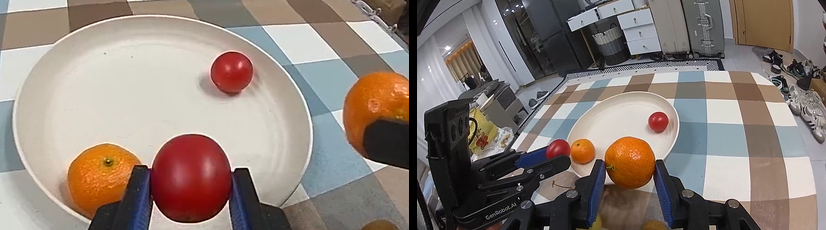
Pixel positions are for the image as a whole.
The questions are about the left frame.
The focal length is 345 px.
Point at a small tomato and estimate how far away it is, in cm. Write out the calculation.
Location: (232, 71)
Endpoints: (216, 87), (247, 57)
Apparent size = sqrt((247 - 216)^2 + (87 - 57)^2) = 43 px
Actual size: about 4.1 cm
Depth = focal length * actual size / apparent size = 345 * 4.1 / 43 = 32.9 cm
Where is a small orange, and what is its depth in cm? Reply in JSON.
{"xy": [99, 182], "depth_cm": 20.1}
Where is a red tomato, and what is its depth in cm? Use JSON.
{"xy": [192, 177], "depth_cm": 11.2}
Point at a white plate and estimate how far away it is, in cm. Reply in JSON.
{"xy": [99, 84], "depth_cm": 31.2}
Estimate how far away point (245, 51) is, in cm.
35.2
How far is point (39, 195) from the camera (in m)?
0.23
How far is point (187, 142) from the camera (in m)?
0.12
